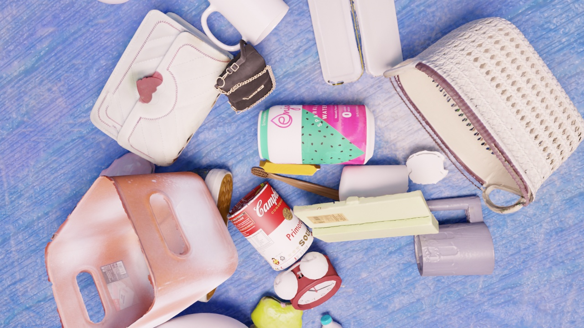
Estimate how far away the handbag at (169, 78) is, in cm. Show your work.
Edges: (197, 29), (125, 148)
Actual size across the line of sight ≈ 20.7 cm
Apparent size = √((197 − 125)² + (148 − 29)²) = 139 px
Focal length ≈ 420 px
Distance = focal length × actual size ÷ apparent size = 420 × 20.7 ÷ 139 = 62.5 cm
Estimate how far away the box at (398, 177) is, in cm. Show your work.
Edges: (338, 190), (446, 169)
Actual size across the line of sight ≈ 16.8 cm
Apparent size = √((446 − 338)² + (190 − 169)²) = 110 px
Distance = focal length × actual size ÷ apparent size = 420 × 16.8 ÷ 110 = 64.1 cm
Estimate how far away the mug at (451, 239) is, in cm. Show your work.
Edges: (454, 197), (454, 275)
Actual size across the line of sight ≈ 12.5 cm
Apparent size = 275 − 197 = 78 px
Distance = focal length × actual size ÷ apparent size = 420 × 12.5 ÷ 78 = 67.3 cm
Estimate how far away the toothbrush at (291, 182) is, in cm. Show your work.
Edges: (251, 169), (338, 195)
Actual size across the line of sight ≈ 15.0 cm
Apparent size = √((338 − 251)² + (195 − 169)²) = 91 px
Distance = focal length × actual size ÷ apparent size = 420 × 15.0 ÷ 91 = 69.2 cm
